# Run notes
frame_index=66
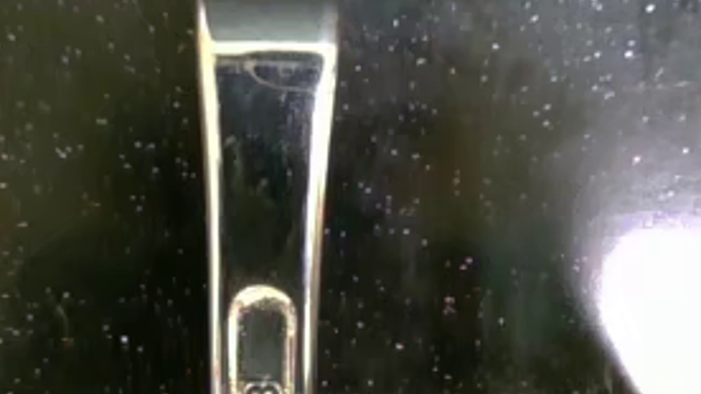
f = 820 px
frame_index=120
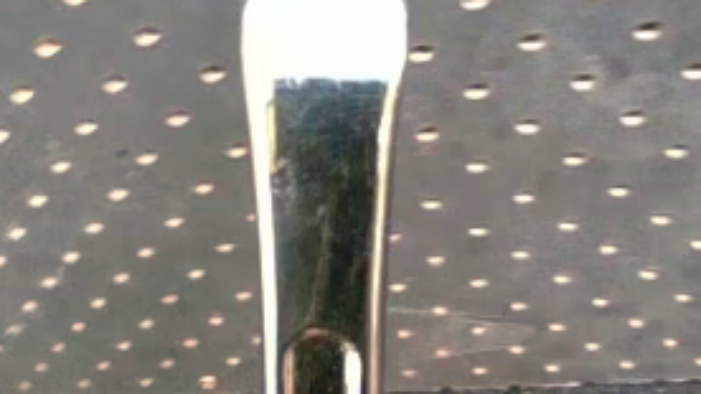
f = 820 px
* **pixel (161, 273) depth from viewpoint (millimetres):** 273
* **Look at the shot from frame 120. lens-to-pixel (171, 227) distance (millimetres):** 255
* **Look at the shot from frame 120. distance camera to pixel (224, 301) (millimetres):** 282
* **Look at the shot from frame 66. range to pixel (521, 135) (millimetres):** 104
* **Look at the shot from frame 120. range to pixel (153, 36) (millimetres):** 206
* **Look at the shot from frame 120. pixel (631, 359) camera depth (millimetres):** 302
